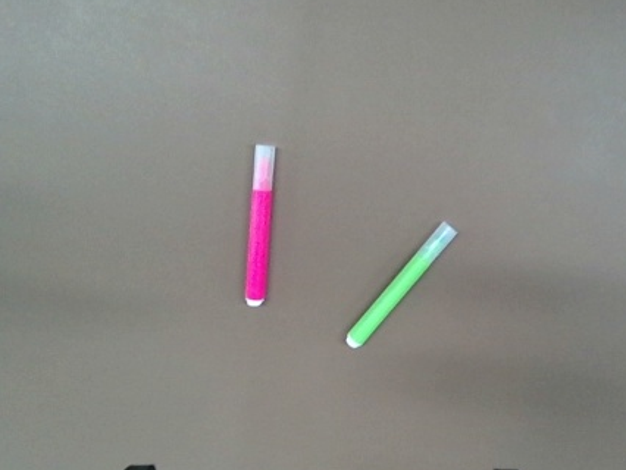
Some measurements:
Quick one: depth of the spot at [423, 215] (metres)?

0.47

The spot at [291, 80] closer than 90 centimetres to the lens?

Yep.

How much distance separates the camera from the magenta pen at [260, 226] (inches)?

19

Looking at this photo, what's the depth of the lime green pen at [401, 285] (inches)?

19

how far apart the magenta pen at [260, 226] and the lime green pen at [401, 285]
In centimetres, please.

13

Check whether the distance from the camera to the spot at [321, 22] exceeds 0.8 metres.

Nope.

